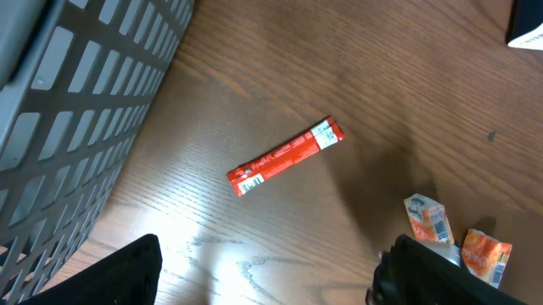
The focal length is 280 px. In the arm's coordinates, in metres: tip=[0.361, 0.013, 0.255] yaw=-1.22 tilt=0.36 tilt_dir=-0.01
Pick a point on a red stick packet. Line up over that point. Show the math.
Red stick packet: at (323, 135)
Spot straight below the gripper: (245, 153)
Error right in the image: about 0.100 m
Error up in the image: about 0.024 m
Image right, in the arm's axes = (cos(yaw), sin(yaw)) = (cos(-1.22), sin(-1.22)) = (0.344, -0.939)
Image up, in the arm's axes = (-sin(yaw), cos(yaw)) = (0.939, 0.344)
Move = error right * image right + error up * image up = 0.100 * (0.344, -0.939) + 0.024 * (0.939, 0.344) = (0.057, -0.086) m
Target = tip + move = (0.361, 0.013) + (0.057, -0.086) = (0.418, -0.073) m
Distance to move = sqrt(0.057^2 + (-0.086)^2) = 0.103 m
Lined up already (within 0.02 m)? 0.103 >= 0.02, so no
